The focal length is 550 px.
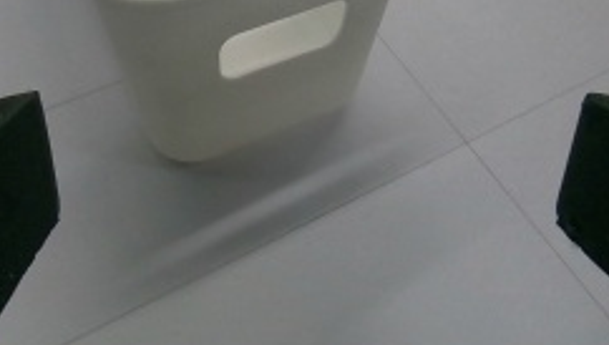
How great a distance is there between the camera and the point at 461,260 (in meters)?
0.20

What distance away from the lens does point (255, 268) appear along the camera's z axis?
19.3 centimetres

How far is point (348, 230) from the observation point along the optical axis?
20.3 centimetres

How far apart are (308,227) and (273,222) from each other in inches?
0.51

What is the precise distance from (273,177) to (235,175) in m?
0.01

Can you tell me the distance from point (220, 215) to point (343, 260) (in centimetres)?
4.8

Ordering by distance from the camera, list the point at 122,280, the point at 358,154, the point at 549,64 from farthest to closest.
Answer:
1. the point at 549,64
2. the point at 358,154
3. the point at 122,280

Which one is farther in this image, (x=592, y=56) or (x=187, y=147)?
(x=592, y=56)

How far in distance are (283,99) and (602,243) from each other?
0.12 meters

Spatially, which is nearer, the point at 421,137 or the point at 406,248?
the point at 406,248

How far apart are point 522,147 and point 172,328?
0.15 meters

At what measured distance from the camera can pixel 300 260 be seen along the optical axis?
0.20m

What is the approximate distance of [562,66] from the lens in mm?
247

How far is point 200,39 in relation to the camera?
14.2 cm

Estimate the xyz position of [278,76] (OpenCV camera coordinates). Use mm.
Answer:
(-9, -31, 176)

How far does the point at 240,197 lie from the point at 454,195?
0.268 feet

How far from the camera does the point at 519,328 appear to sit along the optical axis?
0.626ft

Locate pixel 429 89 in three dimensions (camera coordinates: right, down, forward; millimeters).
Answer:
(53, -36, 236)

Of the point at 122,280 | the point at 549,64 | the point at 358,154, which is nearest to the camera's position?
the point at 122,280

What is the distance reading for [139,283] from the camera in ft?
0.61

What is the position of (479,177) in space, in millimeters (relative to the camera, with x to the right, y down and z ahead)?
(68, 2, 217)

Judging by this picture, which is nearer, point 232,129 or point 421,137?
point 232,129

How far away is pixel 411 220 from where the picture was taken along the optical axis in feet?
0.68
